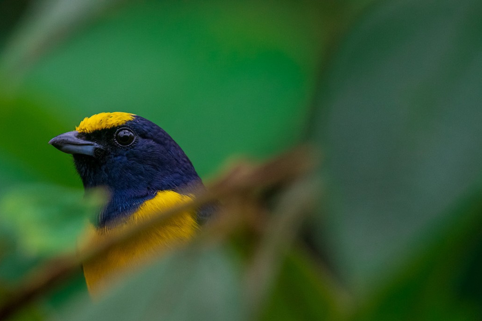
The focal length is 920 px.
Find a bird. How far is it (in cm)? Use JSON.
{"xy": [132, 187], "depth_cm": 25.2}
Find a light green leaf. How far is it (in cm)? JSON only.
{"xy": [48, 217], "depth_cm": 20.0}
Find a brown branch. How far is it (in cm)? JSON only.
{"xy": [95, 247], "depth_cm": 17.0}
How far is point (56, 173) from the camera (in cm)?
24.0
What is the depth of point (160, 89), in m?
0.269
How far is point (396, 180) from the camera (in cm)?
12.1
